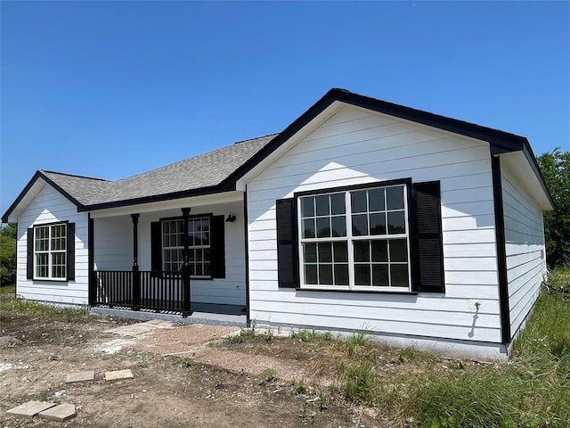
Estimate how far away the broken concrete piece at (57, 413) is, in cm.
372.6
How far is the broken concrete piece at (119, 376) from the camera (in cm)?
486.3
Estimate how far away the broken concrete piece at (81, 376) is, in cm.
483.2
